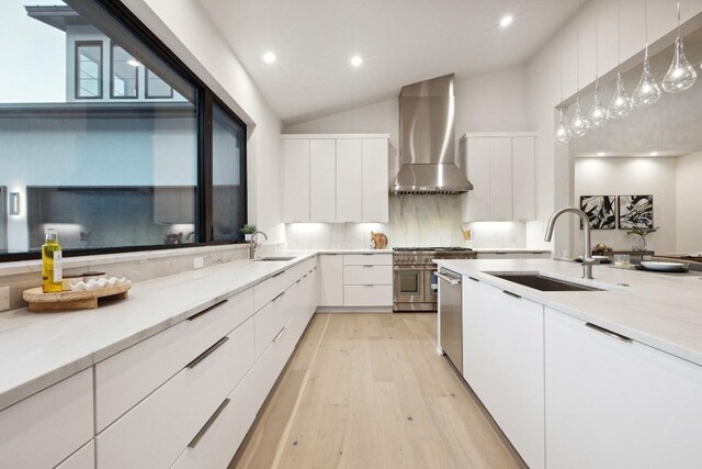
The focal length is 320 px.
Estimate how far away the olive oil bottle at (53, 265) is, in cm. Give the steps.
Edge pixels: (51, 230), (52, 292)
Physical span ≈ 21.8 cm
Span in pixels = √((52 − 51)² + (292 − 230)²) = 62 px
Distance = focal length × physical span / span in pixels = 320 × 21.8 / 62 = 112.5 cm
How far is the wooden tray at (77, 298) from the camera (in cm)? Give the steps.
Edge pixels: (23, 300), (128, 295)
Physical span ≈ 35.1 cm
Span in pixels = √((128 − 23)² + (300 − 295)²) = 105 px
Distance = focal length × physical span / span in pixels = 320 × 35.1 / 105 = 107.0 cm
